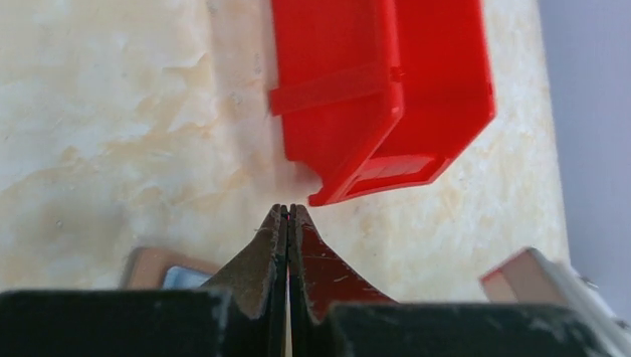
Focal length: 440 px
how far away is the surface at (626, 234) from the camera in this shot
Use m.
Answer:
0.709
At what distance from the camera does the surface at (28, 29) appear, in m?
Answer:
0.148
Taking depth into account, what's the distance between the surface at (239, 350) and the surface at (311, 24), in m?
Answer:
0.202
